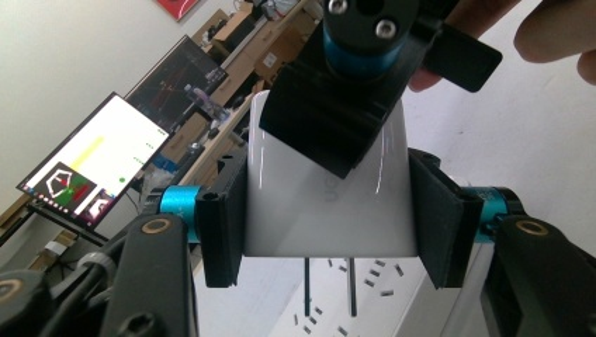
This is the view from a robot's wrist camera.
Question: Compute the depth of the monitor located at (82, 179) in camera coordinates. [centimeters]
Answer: 144.7 cm

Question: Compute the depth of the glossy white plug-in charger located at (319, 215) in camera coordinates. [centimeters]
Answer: 8.5 cm

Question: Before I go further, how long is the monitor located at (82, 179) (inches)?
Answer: 23.7 in

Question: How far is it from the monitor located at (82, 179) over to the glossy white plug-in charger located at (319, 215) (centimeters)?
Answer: 171.3 cm

